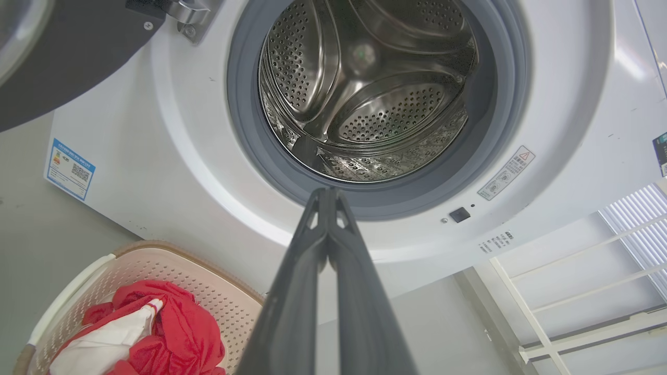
(1) Give me the direct distance from point column 351, row 170 to point column 277, row 162. Answer in centimetres. A rough figure will do.
Solution: 35 centimeters
(2) What's the camera depth reading for point column 546, row 251? Answer in centimetres. A rough figure will do.
Solution: 165 centimeters
(3) Determine whether point column 277, row 162 or point column 351, row 170 is closer to the camera.
Solution: point column 277, row 162
(4) the depth at point column 321, row 153? Answer in centimetres. A rough figure will do.
Solution: 73 centimeters
(5) In this image, which is closer: point column 497, row 299 or point column 283, row 77?
Solution: point column 283, row 77
(6) Estimate depth: point column 445, row 76. Answer in centimetres. A rough figure will do.
Solution: 63 centimeters
(7) dist point column 283, row 77 to point column 497, row 299? Answer in centimetres. A rough figure will do.
Solution: 200 centimeters
(8) How far apart are point column 445, row 76 and point column 546, row 251 in real space, point to point? Answer in centimetres. A rough figure will do.
Solution: 169 centimeters
